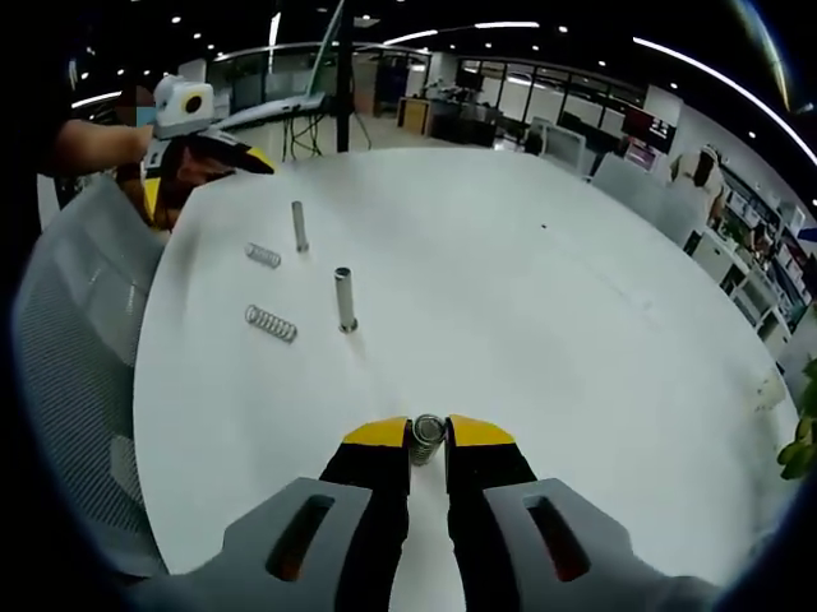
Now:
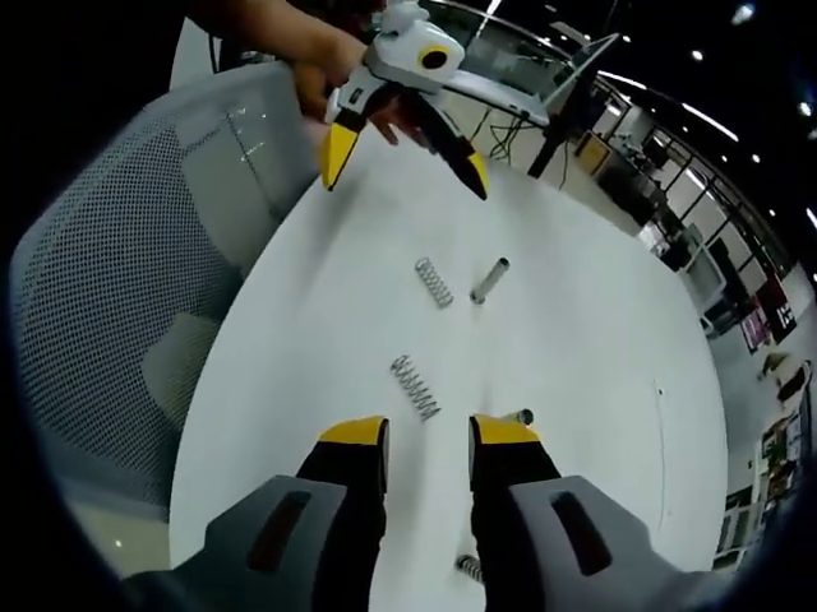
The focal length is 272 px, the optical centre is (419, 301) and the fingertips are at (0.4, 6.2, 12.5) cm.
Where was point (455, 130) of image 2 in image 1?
[232, 143]
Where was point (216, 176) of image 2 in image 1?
[92, 280]
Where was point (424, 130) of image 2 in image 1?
[214, 157]
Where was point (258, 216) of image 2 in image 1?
[131, 300]
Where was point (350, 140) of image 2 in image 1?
[156, 184]
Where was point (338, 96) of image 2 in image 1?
[143, 165]
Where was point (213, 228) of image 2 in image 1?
[102, 324]
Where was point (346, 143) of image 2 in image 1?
[154, 187]
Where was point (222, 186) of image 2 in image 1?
[99, 286]
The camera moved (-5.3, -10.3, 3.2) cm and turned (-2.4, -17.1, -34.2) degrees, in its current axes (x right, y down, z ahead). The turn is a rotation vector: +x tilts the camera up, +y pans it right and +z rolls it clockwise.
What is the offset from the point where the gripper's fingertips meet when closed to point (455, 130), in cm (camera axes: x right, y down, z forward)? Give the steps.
In image 1: (232, 143)
Lens distortion: too large to triangulate
Depth ≈ 22.8 cm
Right of the camera ≈ 3.5 cm
Down from the camera ≈ -16.8 cm
Offset = (right, down, depth) − fingertips = (3.5, -16.8, 22.8) − (0.4, 6.2, 12.5) = (3.1, -23.0, 10.3) cm
Is that point where the fingertips would close? no
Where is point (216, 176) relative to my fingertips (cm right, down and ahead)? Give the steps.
In image 1: (92, 280)
Lens distortion: too large to triangulate
Depth ≈ 17.6 cm
Right of the camera ≈ -18.6 cm
Down from the camera ≈ -11.4 cm
Offset = (right, down, depth) − fingertips = (-18.6, -11.4, 17.6) − (0.4, 6.2, 12.5) = (-19.0, -17.6, 5.1) cm
Is that point where the fingertips would close? no
